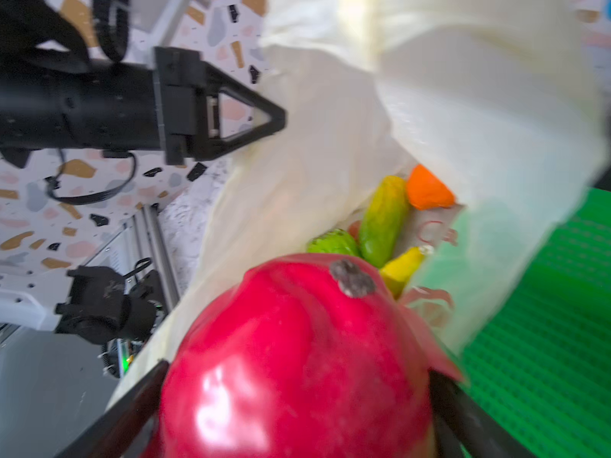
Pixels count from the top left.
quick check: the glossy red-pink toy dragon fruit at pixel (291, 357) or the surface at (432, 385) closer to cam? Tell me briefly.
Closer: the glossy red-pink toy dragon fruit at pixel (291, 357)
Where along the depth axis is the surface at (63, 102), counting from the camera? (in inches) Tell me briefly.
Maybe 5.8 inches.
Report the depth value at the surface at (235, 96). (in inches) Tell me briefly.
Estimated at 7.8 inches.
Which object, the surface at (199, 89) or the surface at (309, 245), has more distance to the camera? Tell me briefly.
The surface at (309, 245), by depth.
Estimate the distance from the camera to the surface at (106, 46). (in inches) Tell me briefly.
5.8 inches or so.
Depth to the surface at (39, 129), please. (in inches) Answer in a sentence.
It's about 5.9 inches away.
What's the straight distance from the surface at (432, 385) over to the glossy red-pink toy dragon fruit at pixel (291, 357)? (in inches) Answer in a sentence.
My estimate is 2.0 inches.
